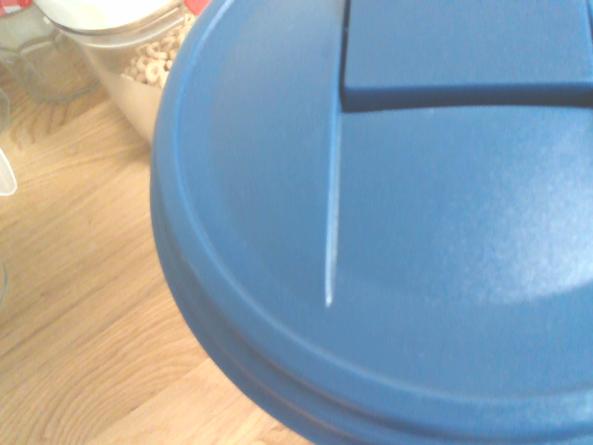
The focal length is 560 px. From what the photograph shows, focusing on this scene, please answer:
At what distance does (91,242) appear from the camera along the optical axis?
34.5 centimetres

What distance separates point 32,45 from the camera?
34.9 cm

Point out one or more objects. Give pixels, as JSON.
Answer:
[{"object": "blue lid", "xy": [417, 240]}]

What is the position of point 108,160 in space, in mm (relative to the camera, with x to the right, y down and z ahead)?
(-124, -37, 370)

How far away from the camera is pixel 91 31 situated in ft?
0.774

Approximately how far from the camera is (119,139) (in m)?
0.377

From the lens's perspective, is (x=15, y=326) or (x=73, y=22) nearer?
(x=73, y=22)

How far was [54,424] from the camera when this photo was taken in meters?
0.299

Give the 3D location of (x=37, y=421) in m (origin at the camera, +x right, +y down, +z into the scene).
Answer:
(-0.138, 0.108, 0.301)

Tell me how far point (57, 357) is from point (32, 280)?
0.052 meters

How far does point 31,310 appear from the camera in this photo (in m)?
0.330

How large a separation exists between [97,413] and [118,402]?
0.46 inches

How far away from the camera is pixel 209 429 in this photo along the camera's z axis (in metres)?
0.290

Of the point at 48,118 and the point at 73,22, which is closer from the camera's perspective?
the point at 73,22

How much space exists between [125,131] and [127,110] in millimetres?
71

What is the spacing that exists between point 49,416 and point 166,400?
6.3 cm

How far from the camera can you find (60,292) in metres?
0.333

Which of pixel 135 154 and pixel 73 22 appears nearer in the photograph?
pixel 73 22
